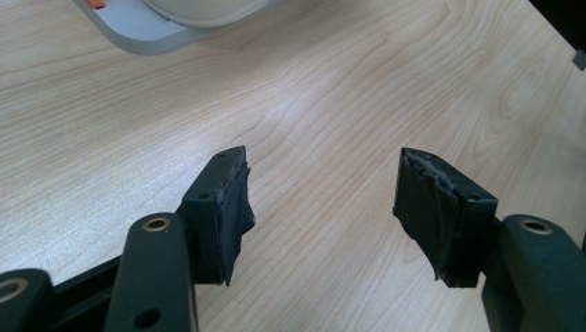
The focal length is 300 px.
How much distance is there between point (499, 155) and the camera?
0.272 meters

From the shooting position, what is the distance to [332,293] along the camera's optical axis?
163 mm

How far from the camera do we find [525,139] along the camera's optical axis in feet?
0.985

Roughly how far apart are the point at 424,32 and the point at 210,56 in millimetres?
228

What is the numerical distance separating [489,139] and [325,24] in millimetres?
184

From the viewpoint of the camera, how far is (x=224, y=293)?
0.143m

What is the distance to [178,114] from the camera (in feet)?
0.559

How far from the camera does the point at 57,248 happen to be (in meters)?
0.126

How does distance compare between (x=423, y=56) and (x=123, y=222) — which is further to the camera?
(x=423, y=56)

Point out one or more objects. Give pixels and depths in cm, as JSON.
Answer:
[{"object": "table", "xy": [332, 90], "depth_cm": 22.2}]

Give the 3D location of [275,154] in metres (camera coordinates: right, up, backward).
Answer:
(-0.010, 0.007, -0.184)

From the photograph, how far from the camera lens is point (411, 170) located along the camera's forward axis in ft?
0.312

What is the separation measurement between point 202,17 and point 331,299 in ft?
0.573

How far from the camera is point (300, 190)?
181 mm

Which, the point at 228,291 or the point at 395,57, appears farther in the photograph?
the point at 395,57

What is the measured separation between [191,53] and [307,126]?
0.088 meters

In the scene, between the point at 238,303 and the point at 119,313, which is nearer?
the point at 119,313

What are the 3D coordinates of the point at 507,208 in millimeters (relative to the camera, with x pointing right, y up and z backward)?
(181, -36, -248)
